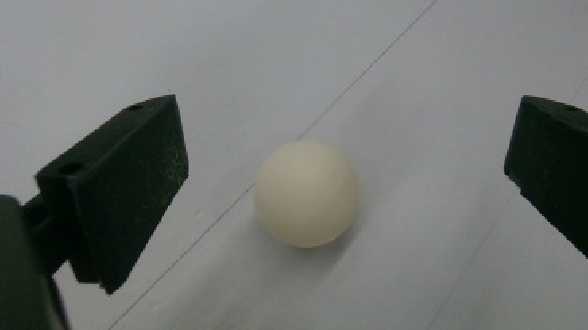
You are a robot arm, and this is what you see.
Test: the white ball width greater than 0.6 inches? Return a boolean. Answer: true
